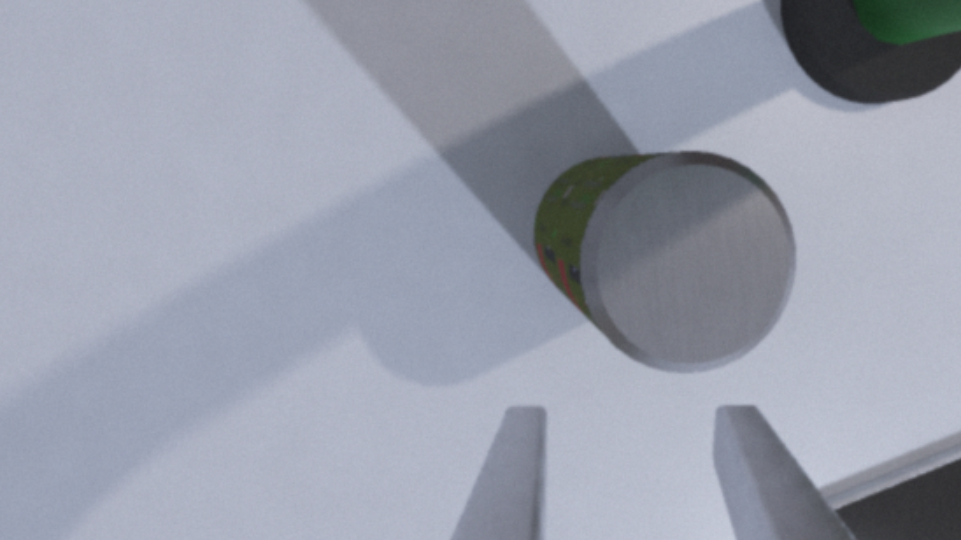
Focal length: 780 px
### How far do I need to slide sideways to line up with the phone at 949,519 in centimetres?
17.7 right

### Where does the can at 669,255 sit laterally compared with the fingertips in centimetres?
2.1 right

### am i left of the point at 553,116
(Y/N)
N

